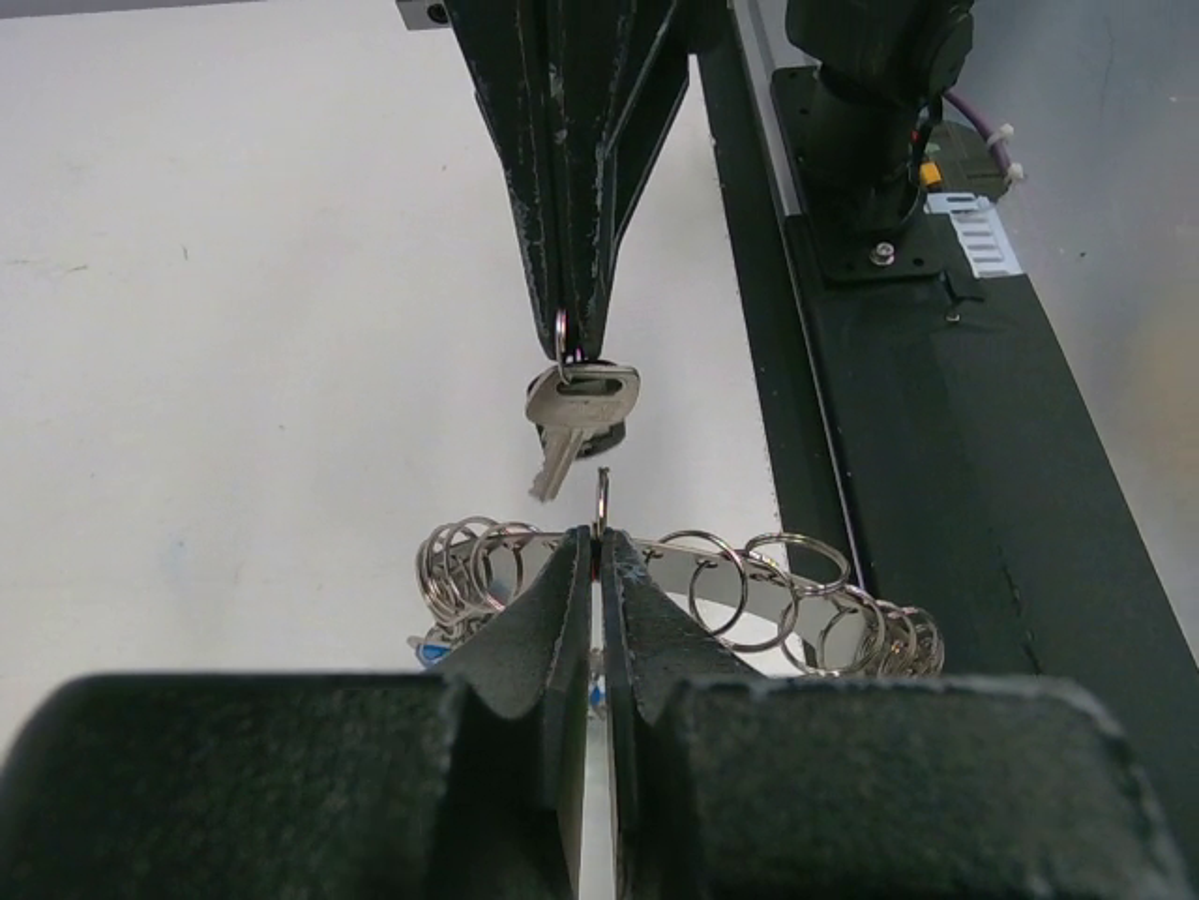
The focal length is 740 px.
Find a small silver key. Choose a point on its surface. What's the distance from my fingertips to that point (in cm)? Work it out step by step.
Where the fingertips would meet: pixel (594, 546), depth ≈ 14.9 cm
Small silver key: pixel (592, 402), depth ≈ 16.1 cm
Forward = object depth - fingertip depth = 16.1 - 14.9 = 1.2 cm
Right of the fingertips ≈ -0.1 cm
Down from the fingertips ≈ -3.0 cm
Total distance = √(forward² + right² + down²) = √(1.2² + (-0.1)² + (-3.0)²) = 3.2 cm
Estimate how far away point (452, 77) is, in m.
0.54
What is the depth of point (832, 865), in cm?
2.9
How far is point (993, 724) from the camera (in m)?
0.03
